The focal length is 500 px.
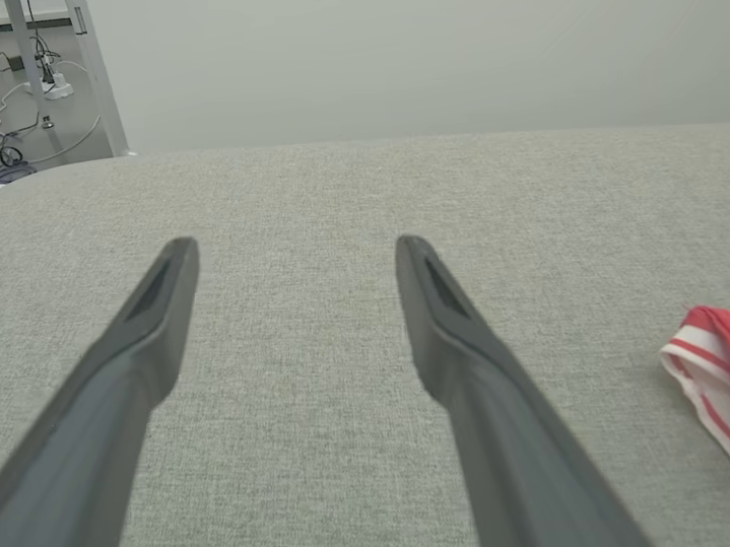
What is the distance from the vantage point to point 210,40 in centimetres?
60.1

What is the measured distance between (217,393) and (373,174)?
220mm

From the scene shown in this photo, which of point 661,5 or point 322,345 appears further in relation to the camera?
point 661,5

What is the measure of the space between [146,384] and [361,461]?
15.3cm

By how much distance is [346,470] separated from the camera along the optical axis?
21.0cm

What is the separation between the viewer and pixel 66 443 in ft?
0.191

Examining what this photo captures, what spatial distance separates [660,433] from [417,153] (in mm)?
264

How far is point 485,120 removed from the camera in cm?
70.4

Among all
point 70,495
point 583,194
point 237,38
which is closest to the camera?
point 70,495

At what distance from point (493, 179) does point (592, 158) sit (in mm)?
86

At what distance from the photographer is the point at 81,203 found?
1.215ft

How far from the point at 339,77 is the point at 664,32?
1.321ft

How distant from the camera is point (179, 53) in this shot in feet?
2.003

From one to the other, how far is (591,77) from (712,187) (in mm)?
374

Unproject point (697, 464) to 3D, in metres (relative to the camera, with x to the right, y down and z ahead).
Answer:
(0.125, 0.072, 0.216)

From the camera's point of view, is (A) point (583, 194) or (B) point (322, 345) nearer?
(B) point (322, 345)

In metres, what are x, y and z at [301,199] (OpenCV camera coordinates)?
(-0.046, -0.054, 0.357)

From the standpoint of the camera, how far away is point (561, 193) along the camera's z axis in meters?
0.359

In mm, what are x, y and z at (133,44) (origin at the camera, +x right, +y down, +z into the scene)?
(-308, -309, 597)

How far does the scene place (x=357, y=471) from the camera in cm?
20.9

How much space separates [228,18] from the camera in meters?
0.586

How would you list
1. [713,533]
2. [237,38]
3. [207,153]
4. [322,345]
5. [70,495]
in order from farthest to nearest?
[237,38]
[207,153]
[322,345]
[713,533]
[70,495]

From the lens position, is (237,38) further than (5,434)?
Yes
